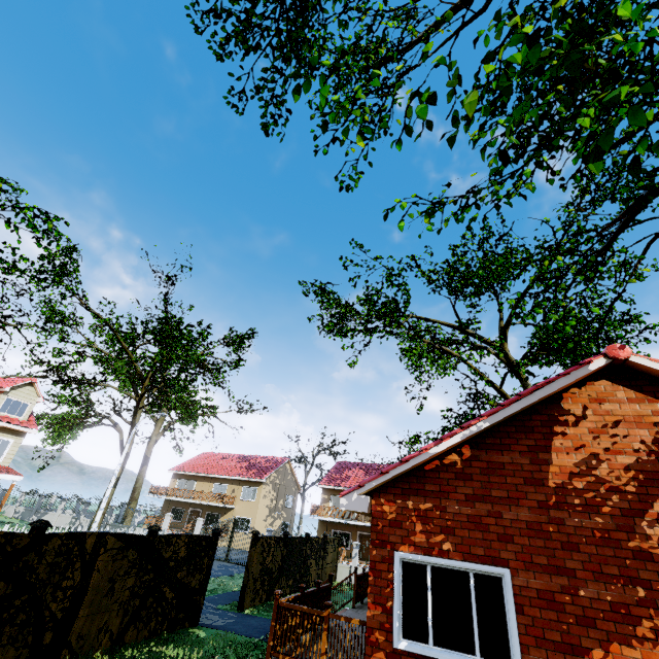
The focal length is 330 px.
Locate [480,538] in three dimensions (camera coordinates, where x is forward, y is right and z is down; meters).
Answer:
(6.16, 2.82, 3.90)

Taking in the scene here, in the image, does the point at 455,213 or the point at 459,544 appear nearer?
the point at 459,544

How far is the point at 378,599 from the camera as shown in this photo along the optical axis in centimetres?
618

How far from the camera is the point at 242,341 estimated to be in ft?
122

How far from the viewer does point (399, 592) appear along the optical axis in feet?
20.1

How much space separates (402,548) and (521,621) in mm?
2091

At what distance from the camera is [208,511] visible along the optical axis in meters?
37.5

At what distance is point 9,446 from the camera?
2177cm

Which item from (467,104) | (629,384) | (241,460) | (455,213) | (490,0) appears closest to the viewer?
(467,104)

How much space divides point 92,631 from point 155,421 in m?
40.5

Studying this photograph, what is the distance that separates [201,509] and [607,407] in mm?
41905

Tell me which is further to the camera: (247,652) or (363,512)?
(247,652)

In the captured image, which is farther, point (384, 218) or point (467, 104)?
point (384, 218)

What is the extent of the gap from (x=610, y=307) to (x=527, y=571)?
7.74m

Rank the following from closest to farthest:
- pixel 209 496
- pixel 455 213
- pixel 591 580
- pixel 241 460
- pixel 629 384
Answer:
pixel 591 580 < pixel 629 384 < pixel 455 213 < pixel 209 496 < pixel 241 460

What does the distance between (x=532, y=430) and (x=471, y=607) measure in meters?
3.40

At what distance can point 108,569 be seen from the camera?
7.92 metres

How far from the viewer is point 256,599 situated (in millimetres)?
13422

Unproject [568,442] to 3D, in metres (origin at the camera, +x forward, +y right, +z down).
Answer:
(6.47, 4.70, 2.21)

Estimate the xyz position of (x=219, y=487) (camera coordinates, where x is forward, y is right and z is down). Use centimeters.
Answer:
(3853, -1282, 1848)

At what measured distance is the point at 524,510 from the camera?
20.2ft

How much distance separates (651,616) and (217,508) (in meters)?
40.0

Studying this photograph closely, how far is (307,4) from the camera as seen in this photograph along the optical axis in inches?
228
